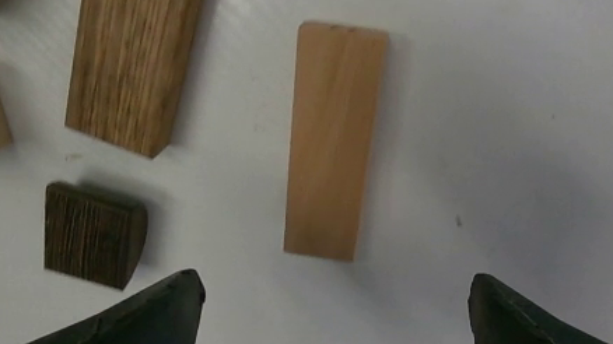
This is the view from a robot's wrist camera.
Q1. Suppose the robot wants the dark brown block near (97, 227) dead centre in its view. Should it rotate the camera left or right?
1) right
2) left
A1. 2)

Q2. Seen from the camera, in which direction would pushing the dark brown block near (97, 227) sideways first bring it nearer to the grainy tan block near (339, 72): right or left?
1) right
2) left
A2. 1)

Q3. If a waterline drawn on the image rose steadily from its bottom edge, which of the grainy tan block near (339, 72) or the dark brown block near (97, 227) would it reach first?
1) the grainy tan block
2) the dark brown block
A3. 2)

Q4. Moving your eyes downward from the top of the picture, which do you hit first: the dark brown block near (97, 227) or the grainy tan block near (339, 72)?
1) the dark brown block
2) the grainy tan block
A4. 2)

